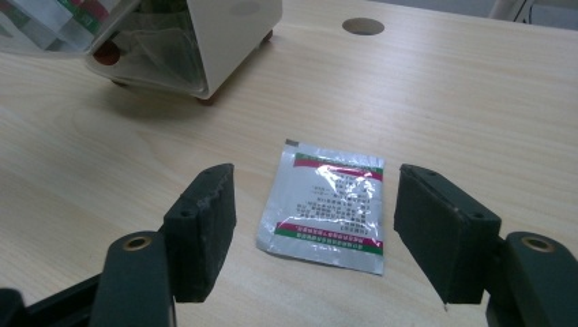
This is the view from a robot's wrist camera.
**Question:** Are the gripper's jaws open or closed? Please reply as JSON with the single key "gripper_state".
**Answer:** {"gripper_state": "open"}

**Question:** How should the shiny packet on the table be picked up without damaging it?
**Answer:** Grip it gently by its edges so that it doesn't tear or burst.

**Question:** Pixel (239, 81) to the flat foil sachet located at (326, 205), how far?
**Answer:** Measured point to point, pixel (239, 81) and the flat foil sachet located at (326, 205) are 0.157 m apart.

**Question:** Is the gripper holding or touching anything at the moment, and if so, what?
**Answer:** No, it doesn't appear to be holding or touching anything.

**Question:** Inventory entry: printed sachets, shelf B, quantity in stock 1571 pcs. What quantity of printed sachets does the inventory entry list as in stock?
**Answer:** 1571 pcs

